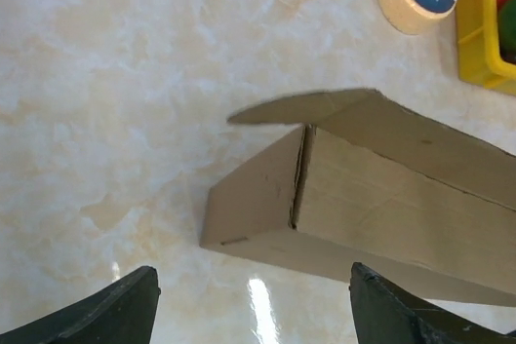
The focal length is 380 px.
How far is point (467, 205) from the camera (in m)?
0.254
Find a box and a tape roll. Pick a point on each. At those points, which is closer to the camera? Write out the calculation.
Box: at (376, 185), depth ≈ 22.4 cm
Tape roll: at (413, 11), depth ≈ 46.5 cm
Depths: 22.4 < 46.5
Answer: box
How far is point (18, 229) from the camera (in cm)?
31.1
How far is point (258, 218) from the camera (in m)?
0.242
